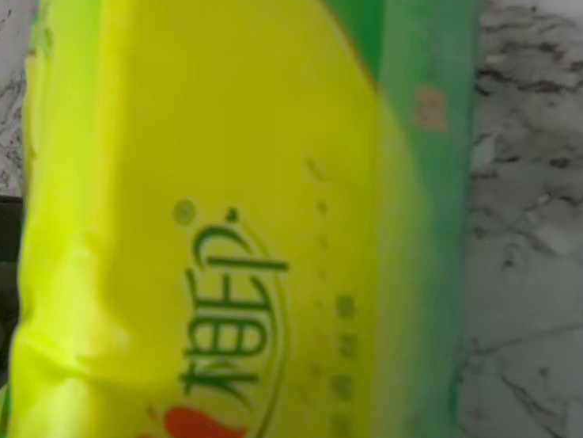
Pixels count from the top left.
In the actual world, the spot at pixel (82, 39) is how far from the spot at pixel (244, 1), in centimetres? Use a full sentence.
In the real scene, the spot at pixel (82, 39) and the spot at pixel (244, 1) are separated by 1.9 centimetres, point to point.

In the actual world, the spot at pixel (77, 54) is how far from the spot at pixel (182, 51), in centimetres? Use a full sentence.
In the real scene, the spot at pixel (77, 54) and the spot at pixel (182, 51) are separated by 1.2 centimetres, point to point.

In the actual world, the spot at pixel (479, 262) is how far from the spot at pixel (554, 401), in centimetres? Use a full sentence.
In the real scene, the spot at pixel (479, 262) and the spot at pixel (554, 401) are separated by 2.8 centimetres, point to point.

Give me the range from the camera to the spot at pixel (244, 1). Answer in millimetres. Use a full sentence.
The range from the camera to the spot at pixel (244, 1) is 63 millimetres.

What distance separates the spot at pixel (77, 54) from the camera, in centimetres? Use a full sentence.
The range from the camera to the spot at pixel (77, 54) is 5.7 centimetres.

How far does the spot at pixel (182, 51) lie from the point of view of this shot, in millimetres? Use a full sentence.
Looking through the camera, the spot at pixel (182, 51) is about 60 millimetres away.

